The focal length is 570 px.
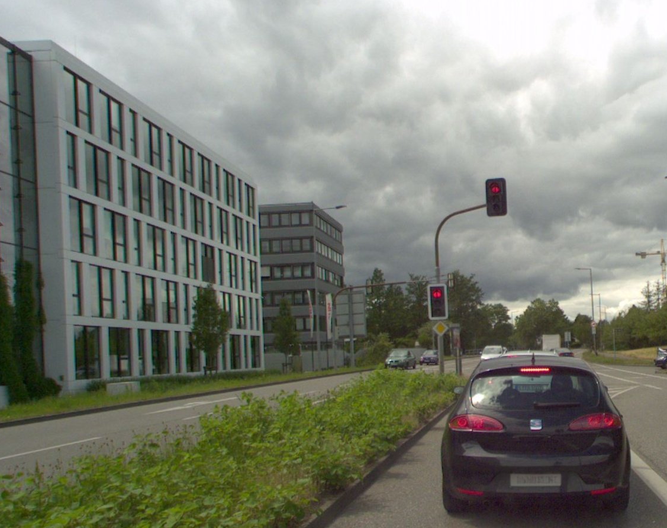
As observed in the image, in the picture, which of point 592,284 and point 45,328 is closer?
point 45,328

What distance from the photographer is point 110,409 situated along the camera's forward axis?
1833 centimetres

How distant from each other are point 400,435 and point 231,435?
7.77ft

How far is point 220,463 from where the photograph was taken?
21.3ft

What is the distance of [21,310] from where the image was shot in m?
35.3

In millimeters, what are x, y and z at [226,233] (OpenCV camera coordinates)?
(-8239, -2262, 55144)

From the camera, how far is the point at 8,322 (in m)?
34.3

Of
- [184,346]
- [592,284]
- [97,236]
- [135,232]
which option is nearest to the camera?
[97,236]

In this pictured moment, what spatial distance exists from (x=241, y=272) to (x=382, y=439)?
165 feet

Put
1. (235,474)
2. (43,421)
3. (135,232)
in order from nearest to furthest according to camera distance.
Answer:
1. (235,474)
2. (43,421)
3. (135,232)

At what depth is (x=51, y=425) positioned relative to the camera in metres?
15.3

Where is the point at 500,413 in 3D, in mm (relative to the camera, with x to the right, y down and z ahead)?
(1428, 1262, 4707)

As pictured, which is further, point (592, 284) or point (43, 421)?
point (592, 284)

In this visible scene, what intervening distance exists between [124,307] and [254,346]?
59.0ft

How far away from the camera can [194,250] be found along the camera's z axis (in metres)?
49.8

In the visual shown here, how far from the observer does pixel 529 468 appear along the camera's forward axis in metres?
4.37

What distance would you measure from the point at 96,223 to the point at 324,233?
44702 mm

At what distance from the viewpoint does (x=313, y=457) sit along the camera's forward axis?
6118 millimetres

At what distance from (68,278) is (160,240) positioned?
9.88 m

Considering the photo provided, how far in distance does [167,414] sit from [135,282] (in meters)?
27.1

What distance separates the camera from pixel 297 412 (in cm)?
978

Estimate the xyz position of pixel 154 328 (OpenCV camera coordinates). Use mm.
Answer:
(-11116, 4477, 43564)

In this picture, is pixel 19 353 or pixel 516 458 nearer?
pixel 516 458
